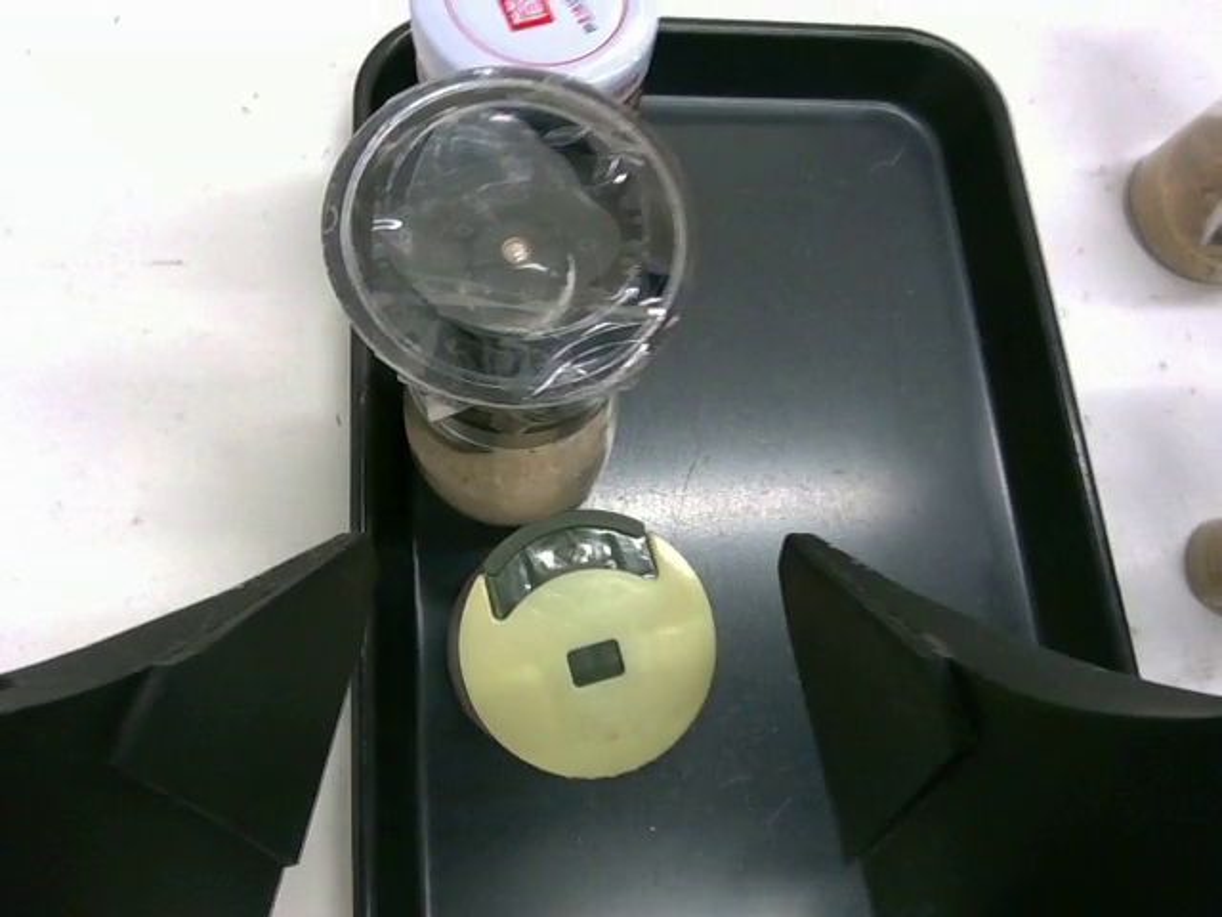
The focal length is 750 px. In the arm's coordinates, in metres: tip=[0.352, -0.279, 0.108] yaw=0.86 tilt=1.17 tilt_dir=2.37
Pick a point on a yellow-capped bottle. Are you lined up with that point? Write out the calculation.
Yellow-capped bottle: pixel (583, 667)
Where the gripper would land if it went straight down: (573, 552)
Error right in the picture: about 0.000 m
Error up in the picture: about -0.022 m
Picture right, in the arm's axes = (cos(yaw), sin(yaw)) = (cos(0.86), sin(0.86)) = (0.652, 0.758)
Picture up, in the arm's axes = (-sin(yaw), cos(yaw)) = (-0.758, 0.652)
Move = error right * picture right + error up * picture up = 0.000 * (0.652, 0.758) + (-0.022) * (-0.758, 0.652) = (0.017, -0.014) m
Goal = tip + move = (0.352, -0.279) + (0.017, -0.014) = (0.369, -0.293) m
Length of the move = sqrt(0.017^2 + (-0.014)^2) = 0.022 m
Lined up (within 0.02 m)? 0.022 >= 0.02, so no
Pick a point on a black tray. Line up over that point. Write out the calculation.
Black tray: pixel (842, 383)
Where the gripper would land if it went straight down: (573, 552)
Error right in the picture: about 0.108 m
Error up in the picture: about 0.080 m
Picture right, in the arm's axes = (cos(yaw), sin(yaw)) = (cos(0.86), sin(0.86)) = (0.652, 0.758)
Picture up, in the arm's axes = (-sin(yaw), cos(yaw)) = (-0.758, 0.652)
Move = error right * picture right + error up * picture up = 0.108 * (0.652, 0.758) + 0.080 * (-0.758, 0.652) = (0.010, 0.134) m
Goal = tip + move = (0.352, -0.279) + (0.010, 0.134) = (0.362, -0.145) m
Length of the move = sqrt(0.010^2 + 0.134^2) = 0.134 m
Already lined up (within 0.02 m)? 0.134 >= 0.02, so no
